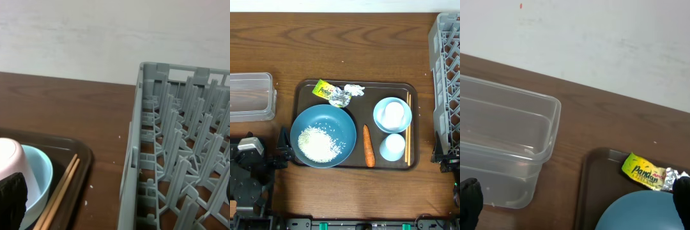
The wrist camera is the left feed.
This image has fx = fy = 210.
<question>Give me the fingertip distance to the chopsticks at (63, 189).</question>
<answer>Approx. 0.217 metres</answer>
